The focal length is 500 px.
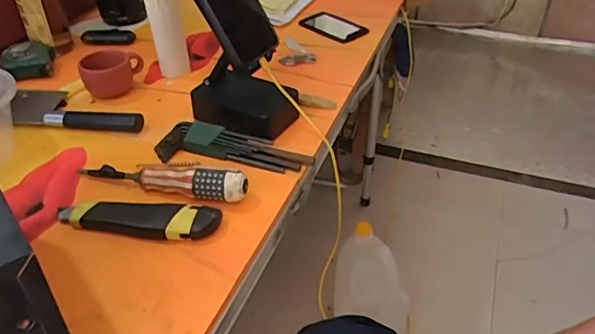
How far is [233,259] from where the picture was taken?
0.451m

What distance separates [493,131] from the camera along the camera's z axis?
152.6cm

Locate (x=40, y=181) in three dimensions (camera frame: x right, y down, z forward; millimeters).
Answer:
(-276, 16, 541)

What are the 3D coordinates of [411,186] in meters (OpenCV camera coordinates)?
(0.307, 0.054, 1.358)

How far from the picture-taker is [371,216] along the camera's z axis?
126.1 cm

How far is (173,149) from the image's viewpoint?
58.0cm

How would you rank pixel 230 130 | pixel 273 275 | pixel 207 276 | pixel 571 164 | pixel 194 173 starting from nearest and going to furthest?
pixel 207 276 → pixel 194 173 → pixel 230 130 → pixel 273 275 → pixel 571 164

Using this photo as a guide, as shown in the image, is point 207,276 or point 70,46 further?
point 70,46

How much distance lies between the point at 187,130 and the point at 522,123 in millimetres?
1233

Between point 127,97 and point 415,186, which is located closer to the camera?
point 127,97

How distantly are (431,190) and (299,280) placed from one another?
0.465 meters

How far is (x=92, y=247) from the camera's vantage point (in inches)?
18.34

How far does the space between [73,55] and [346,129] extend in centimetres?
72.4

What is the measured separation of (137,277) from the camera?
44.0 cm

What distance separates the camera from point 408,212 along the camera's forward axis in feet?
4.194

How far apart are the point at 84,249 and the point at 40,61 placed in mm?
373

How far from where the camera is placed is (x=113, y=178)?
1.774ft

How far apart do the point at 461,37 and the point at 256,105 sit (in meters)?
1.504

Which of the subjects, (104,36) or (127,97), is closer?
(127,97)

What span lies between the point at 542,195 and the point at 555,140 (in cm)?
26.8

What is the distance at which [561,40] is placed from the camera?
6.094ft

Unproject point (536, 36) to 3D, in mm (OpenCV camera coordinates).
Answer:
(955, -519, 2013)

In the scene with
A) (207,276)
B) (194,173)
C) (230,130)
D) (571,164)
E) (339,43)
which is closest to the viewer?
(207,276)
